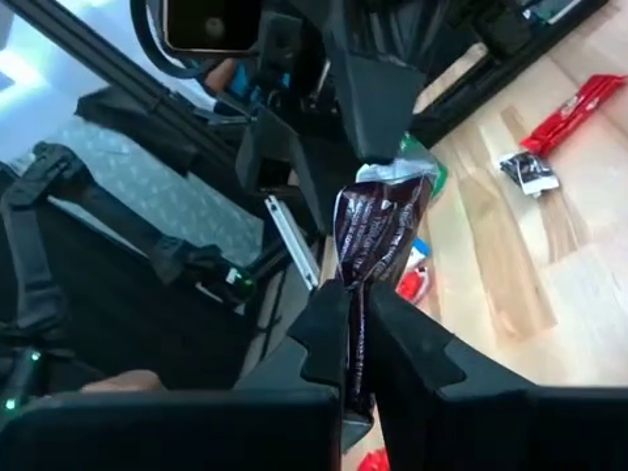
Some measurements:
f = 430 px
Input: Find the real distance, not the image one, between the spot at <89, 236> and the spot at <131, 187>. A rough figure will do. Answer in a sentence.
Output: From the spot at <89, 236> to the spot at <131, 187> it is 20 inches.
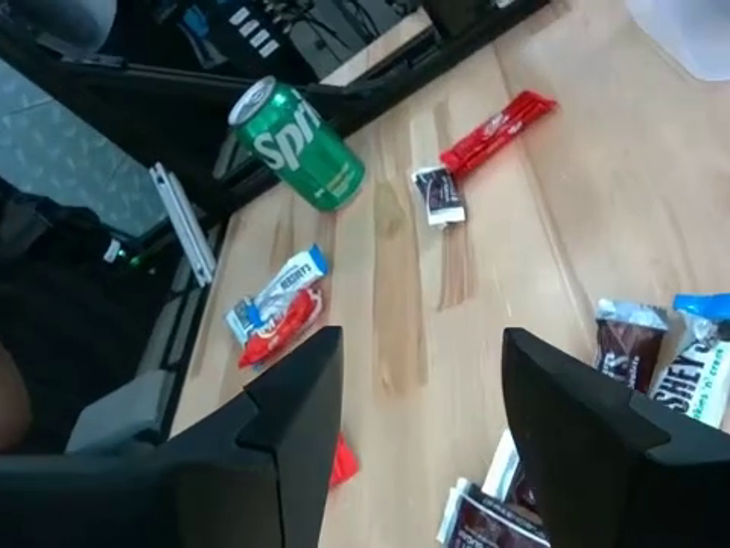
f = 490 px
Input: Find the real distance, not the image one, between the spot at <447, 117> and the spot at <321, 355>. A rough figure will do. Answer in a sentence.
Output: From the spot at <447, 117> to the spot at <321, 355> it is 16 inches.
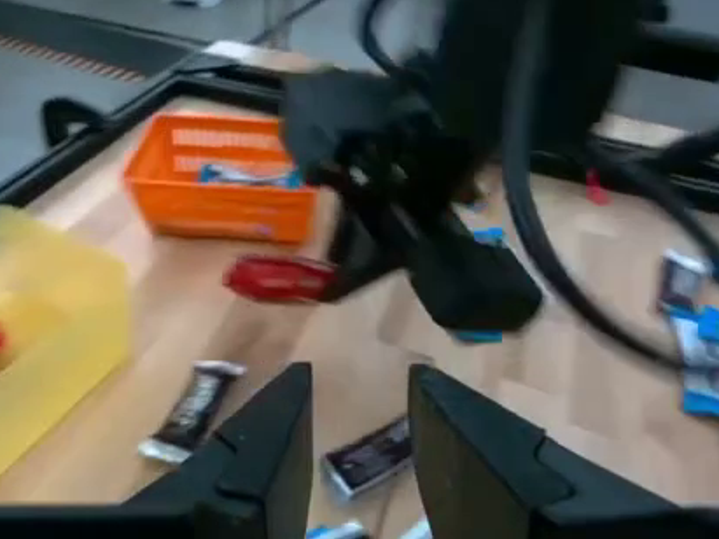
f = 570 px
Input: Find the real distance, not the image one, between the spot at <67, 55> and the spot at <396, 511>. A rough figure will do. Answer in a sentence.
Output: From the spot at <67, 55> to the spot at <396, 511> it is 127 inches.
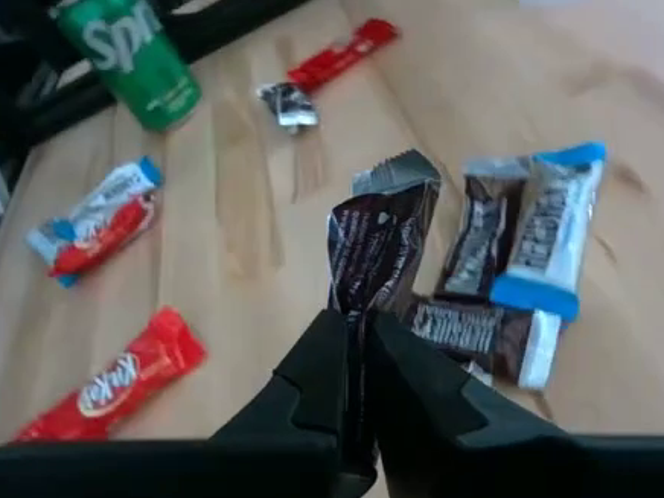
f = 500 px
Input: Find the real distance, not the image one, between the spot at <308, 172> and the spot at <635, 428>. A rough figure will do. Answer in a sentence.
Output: From the spot at <308, 172> to the spot at <635, 428> it is 9 inches.
